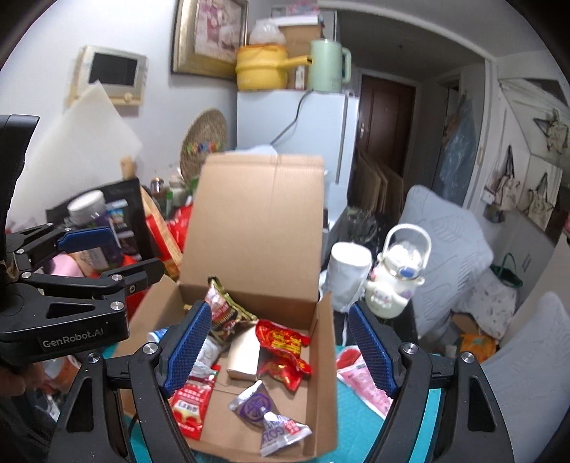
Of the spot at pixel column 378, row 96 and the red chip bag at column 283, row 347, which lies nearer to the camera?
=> red chip bag at column 283, row 347
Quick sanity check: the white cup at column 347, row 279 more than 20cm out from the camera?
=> yep
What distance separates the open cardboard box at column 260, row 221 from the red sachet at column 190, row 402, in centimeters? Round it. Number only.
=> 31
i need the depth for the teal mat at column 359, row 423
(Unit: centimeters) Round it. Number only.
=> 23
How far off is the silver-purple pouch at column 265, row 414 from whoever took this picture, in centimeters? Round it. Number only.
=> 21
